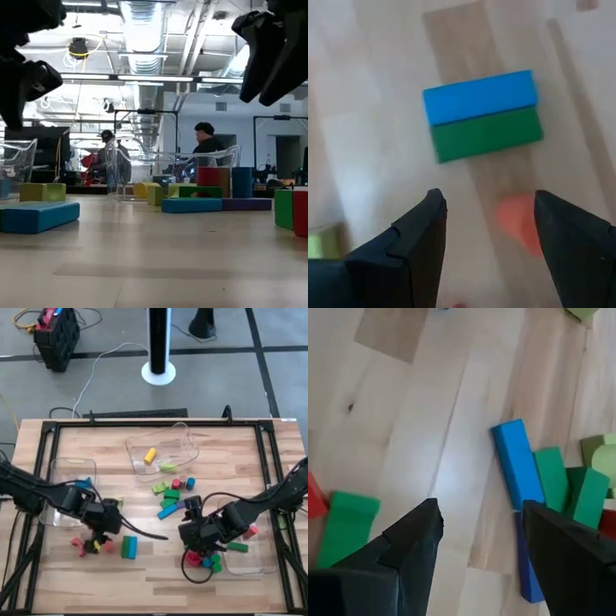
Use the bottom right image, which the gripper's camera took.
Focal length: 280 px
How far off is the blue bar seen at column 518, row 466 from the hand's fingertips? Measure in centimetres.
about 13.0 centimetres
